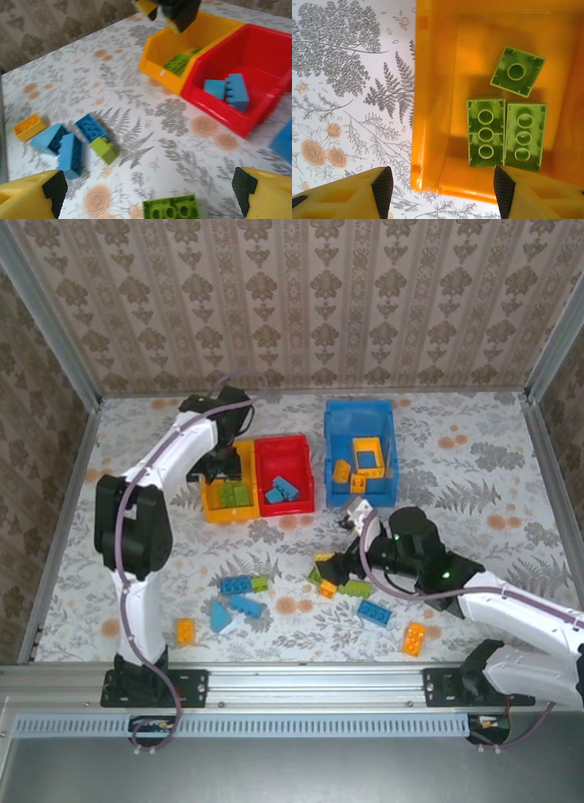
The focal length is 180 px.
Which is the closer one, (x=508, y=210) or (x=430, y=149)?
(x=508, y=210)

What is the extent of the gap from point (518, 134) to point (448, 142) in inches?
2.65

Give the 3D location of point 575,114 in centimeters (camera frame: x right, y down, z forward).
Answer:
(10.5, 0.3, 13.6)

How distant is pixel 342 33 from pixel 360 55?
31 millimetres

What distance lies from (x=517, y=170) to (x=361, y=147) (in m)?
0.197

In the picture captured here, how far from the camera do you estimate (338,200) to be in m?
0.069

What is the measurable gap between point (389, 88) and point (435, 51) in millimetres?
105

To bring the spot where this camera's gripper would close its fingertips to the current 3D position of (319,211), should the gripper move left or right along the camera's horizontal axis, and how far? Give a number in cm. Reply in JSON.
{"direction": "left", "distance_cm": 4.1}

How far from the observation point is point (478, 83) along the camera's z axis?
0.168 meters

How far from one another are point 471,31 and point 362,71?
0.409 ft

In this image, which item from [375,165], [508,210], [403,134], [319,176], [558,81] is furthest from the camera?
[319,176]

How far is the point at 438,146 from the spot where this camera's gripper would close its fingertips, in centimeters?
4.8

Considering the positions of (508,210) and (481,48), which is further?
(481,48)

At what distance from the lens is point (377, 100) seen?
0.663ft

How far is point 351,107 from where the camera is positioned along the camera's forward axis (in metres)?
0.213

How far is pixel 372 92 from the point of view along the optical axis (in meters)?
0.201

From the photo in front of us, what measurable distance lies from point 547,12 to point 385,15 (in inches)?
5.78

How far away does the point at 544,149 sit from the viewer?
0.545ft

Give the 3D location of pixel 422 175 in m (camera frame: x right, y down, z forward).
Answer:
(-0.011, 0.043, 0.117)

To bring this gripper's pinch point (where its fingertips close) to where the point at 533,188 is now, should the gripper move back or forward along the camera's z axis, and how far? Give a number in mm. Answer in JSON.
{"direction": "back", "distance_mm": 26}

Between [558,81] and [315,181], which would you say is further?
[315,181]

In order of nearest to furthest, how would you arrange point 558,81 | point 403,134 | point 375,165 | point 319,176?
point 558,81, point 403,134, point 375,165, point 319,176

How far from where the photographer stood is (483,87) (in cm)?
16.7

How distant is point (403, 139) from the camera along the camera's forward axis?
8.09 inches

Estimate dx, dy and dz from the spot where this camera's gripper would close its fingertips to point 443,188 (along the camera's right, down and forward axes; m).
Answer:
(0.002, 0.035, 0.061)

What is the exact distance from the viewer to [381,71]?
0.193 meters

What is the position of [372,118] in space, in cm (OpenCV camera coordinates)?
(-7.9, 1.0, 20.9)
